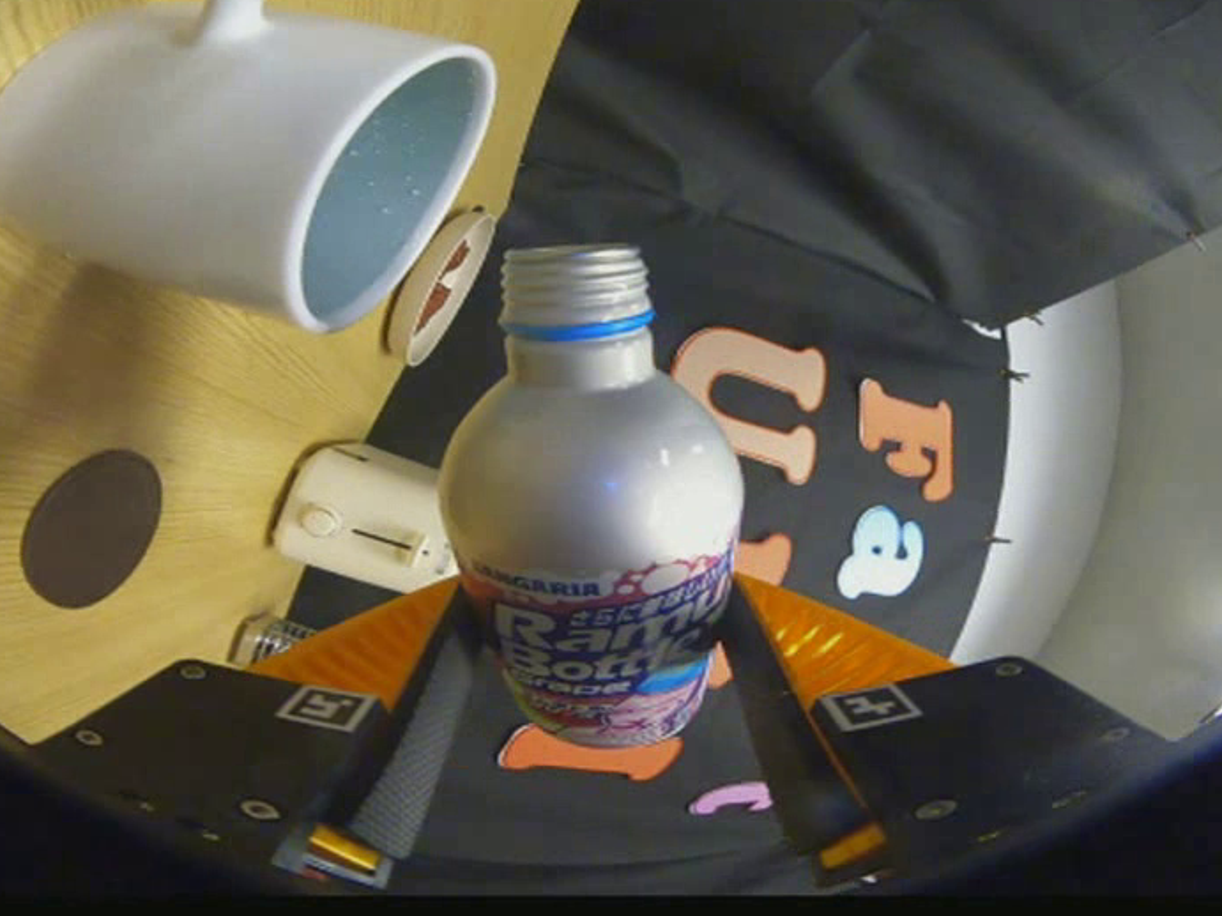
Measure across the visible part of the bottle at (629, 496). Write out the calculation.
Physical size ≈ 5.9 cm
Opposite edges: (441, 496), (741, 496)
Apparent size = 741 − 441 = 300 px
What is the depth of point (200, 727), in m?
0.058
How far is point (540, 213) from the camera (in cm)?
82.6
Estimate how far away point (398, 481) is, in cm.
45.5
